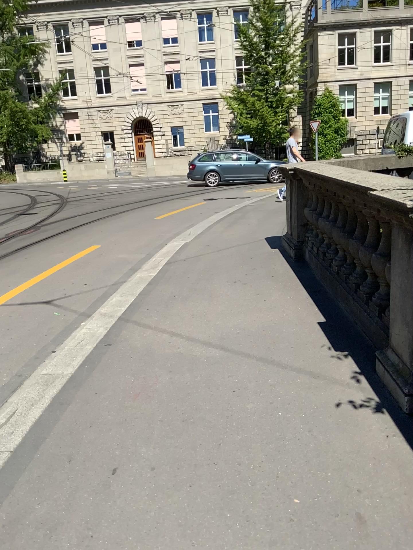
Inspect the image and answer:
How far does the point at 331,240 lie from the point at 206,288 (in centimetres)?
127

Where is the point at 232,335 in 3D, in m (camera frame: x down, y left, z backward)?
(0.46, -0.19, -3.41)

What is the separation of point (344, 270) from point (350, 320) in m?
0.58

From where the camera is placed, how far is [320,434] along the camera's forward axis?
7.12ft

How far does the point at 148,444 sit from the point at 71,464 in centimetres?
36

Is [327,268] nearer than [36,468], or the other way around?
[36,468]

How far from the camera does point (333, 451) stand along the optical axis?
205cm

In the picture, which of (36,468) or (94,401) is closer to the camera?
(36,468)

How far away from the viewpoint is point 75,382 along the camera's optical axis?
113 inches

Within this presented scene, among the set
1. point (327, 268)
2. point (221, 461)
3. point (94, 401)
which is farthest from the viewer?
point (327, 268)

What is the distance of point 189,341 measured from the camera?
3.37 meters

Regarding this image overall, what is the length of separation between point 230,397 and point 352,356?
36.0 inches

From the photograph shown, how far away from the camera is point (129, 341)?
345cm

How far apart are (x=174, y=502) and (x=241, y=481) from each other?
290 millimetres

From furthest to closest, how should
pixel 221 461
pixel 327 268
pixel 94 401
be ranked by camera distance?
pixel 327 268
pixel 94 401
pixel 221 461

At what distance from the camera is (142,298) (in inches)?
171

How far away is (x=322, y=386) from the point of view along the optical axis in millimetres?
2574

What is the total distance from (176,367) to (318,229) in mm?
2268

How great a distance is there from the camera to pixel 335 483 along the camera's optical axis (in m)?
1.86

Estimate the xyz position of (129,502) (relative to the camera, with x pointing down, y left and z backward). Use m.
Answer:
(0.94, 0.32, -1.87)

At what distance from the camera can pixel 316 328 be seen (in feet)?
11.2

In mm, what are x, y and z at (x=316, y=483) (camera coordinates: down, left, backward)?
(860, -445, -1874)
